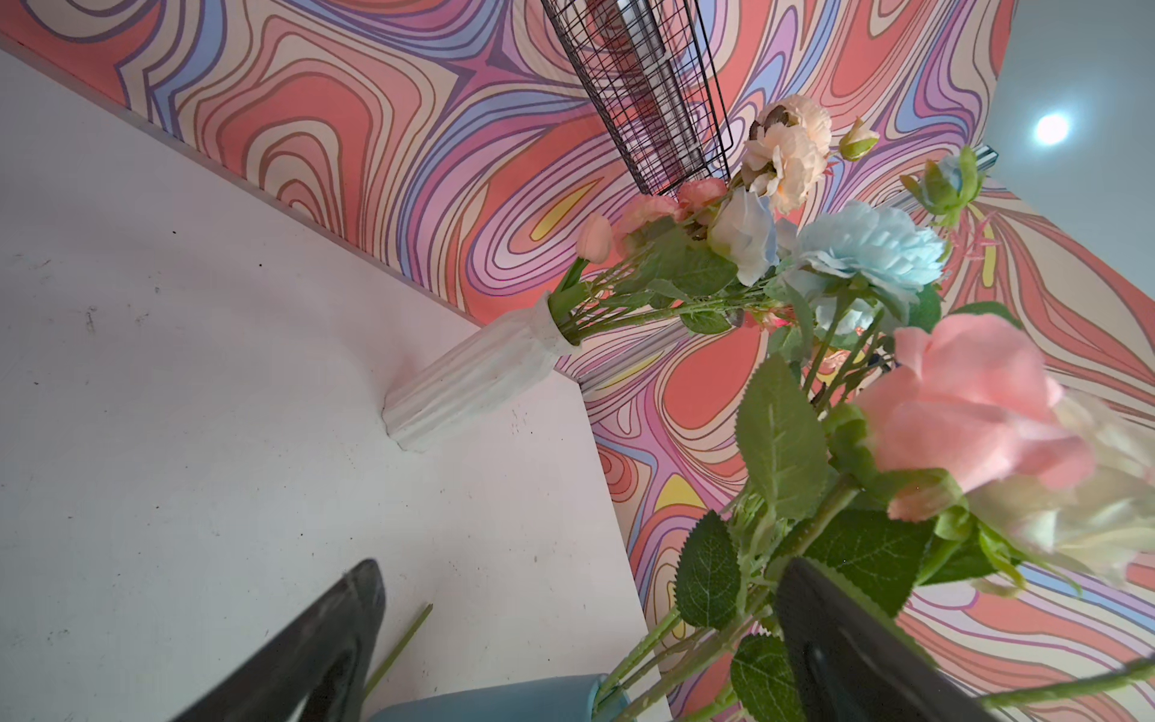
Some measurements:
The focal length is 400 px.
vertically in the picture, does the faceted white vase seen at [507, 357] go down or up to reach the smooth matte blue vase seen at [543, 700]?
Down.
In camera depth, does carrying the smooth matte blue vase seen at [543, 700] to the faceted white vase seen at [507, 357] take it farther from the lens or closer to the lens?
Farther.
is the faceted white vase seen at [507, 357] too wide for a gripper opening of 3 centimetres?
Yes.
